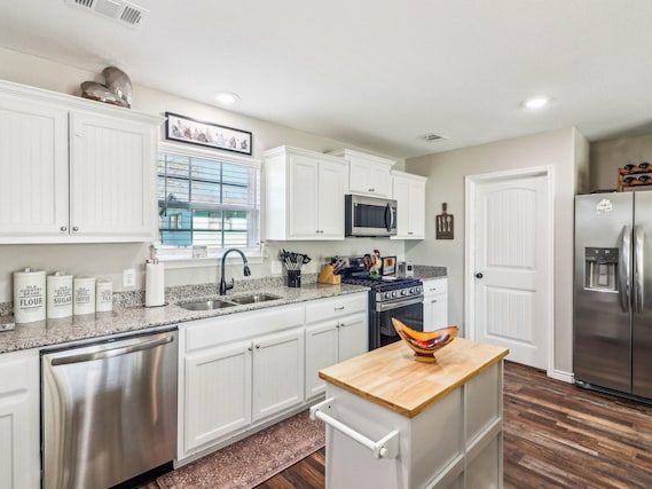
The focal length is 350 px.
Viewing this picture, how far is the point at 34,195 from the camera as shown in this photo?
1934 millimetres

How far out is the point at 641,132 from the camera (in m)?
3.45

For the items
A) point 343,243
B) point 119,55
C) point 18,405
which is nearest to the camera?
point 18,405

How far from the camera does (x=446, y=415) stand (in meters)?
1.37

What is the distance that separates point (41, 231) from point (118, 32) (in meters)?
1.16

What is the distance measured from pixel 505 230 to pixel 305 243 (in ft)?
7.45

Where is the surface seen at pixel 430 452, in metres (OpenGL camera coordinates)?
(0.38, -0.77, -1.28)

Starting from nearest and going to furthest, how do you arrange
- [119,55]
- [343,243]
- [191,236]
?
[119,55] → [191,236] → [343,243]

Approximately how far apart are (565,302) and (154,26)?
3995 millimetres

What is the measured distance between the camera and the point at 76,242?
2042 millimetres

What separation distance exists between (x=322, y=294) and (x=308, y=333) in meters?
0.33

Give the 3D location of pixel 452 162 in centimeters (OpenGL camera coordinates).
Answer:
(157, 103, -433)

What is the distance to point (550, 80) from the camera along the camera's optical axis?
2.39 metres

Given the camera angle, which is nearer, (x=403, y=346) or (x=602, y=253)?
(x=403, y=346)

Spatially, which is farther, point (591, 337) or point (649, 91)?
point (591, 337)

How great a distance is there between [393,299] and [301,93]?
6.56 feet

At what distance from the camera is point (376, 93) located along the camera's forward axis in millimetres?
2664

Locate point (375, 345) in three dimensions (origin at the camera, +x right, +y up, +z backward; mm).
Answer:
(458, -929, -3223)

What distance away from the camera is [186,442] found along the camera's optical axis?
214 centimetres

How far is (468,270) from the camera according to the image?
4.16 metres

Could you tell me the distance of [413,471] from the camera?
1.19m

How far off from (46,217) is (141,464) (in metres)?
1.48

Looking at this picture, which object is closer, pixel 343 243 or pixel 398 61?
pixel 398 61
